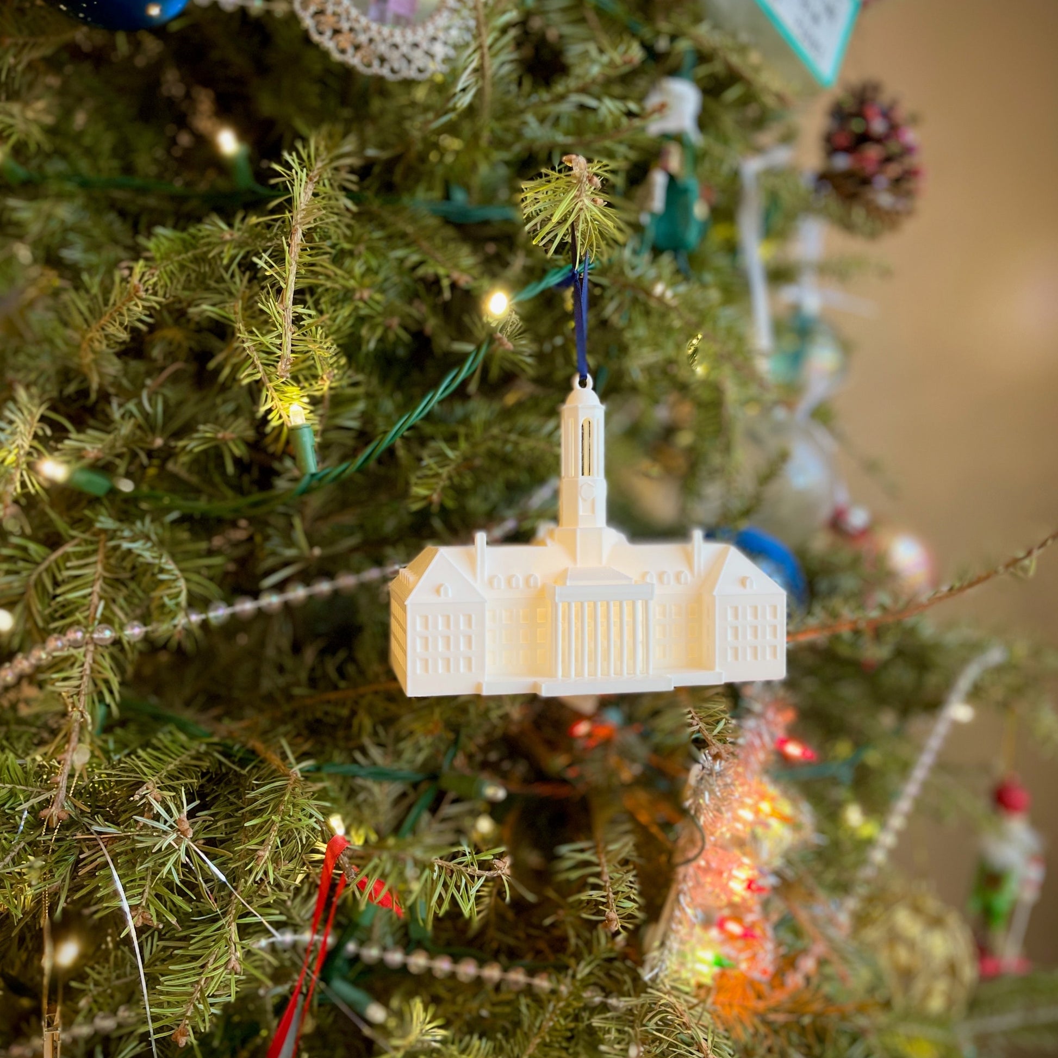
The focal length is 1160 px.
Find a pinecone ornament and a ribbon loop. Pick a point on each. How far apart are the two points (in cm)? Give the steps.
Pinecone ornament: pixel (870, 162), depth ≈ 39.1 cm
Ribbon loop: pixel (581, 318), depth ≈ 25.6 cm
Difference in the image plane ≈ 13.0 cm
Depth difference = 39.1 - 25.6 = 13.5 cm
Total distance = √(difference in the image plane² + depth difference²) = √(13.0² + 13.5²) = 18.7 cm
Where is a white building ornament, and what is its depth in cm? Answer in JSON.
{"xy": [583, 601], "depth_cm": 25.3}
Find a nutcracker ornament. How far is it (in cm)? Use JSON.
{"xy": [1006, 881], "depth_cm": 46.8}
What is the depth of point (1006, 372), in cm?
56.2
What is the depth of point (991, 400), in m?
0.566
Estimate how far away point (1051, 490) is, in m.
0.556
